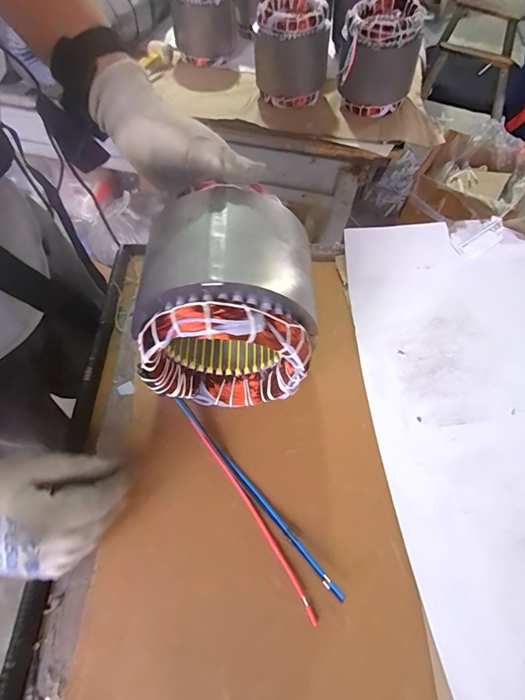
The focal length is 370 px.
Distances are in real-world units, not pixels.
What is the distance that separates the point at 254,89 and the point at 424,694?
1154 millimetres

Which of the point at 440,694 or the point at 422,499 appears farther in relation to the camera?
the point at 422,499

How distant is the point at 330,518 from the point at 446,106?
76.61 inches

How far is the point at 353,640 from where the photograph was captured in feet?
0.923

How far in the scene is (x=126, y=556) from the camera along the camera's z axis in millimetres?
304

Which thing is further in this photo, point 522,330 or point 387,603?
point 522,330

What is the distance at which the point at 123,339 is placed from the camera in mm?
415

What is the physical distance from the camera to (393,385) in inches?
15.45

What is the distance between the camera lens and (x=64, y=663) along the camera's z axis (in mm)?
267

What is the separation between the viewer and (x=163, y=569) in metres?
0.302

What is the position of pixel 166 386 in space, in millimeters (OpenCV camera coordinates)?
(-84, 32, 329)

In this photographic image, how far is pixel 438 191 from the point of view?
1.272 m

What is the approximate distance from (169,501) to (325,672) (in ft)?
0.563

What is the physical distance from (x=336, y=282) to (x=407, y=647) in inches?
14.13

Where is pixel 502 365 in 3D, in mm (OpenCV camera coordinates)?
(246, 16, 384)

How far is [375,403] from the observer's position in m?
0.384

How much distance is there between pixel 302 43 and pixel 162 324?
0.868 meters

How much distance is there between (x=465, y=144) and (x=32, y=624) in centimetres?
183.8

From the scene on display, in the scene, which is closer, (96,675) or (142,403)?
(96,675)

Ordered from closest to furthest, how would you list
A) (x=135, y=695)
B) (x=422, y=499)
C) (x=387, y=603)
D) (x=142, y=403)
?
1. (x=135, y=695)
2. (x=387, y=603)
3. (x=422, y=499)
4. (x=142, y=403)

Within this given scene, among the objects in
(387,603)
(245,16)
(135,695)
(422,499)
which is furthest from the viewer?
(245,16)

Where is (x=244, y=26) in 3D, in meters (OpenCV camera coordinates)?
(-0.052, -0.910, 1.056)

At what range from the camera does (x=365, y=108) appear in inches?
32.21
